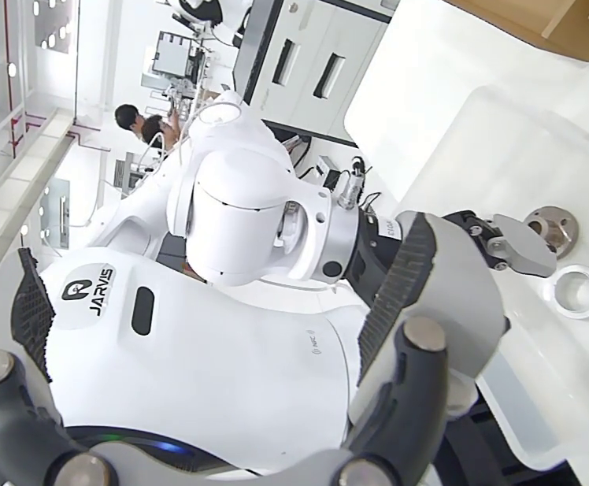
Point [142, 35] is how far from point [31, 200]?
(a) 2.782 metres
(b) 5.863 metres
a
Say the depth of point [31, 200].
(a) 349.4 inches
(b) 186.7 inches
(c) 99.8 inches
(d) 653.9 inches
b
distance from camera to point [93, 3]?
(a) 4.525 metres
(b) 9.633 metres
a
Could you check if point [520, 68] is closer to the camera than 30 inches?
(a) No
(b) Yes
b
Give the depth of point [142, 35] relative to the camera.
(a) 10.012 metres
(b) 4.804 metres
b
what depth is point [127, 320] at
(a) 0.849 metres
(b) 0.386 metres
b
